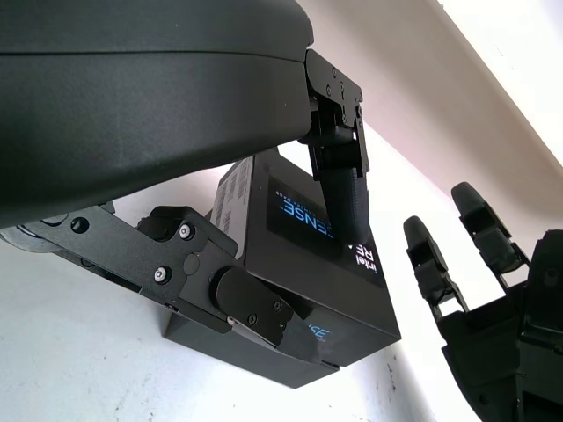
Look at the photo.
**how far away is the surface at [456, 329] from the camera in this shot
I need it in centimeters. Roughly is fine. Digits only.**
23

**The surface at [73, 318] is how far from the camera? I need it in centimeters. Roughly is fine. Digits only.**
12

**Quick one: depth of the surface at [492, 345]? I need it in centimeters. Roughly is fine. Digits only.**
21

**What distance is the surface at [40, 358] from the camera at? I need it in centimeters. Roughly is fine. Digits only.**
11

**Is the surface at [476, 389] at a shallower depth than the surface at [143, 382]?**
no

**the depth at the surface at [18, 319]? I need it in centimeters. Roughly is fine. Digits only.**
11

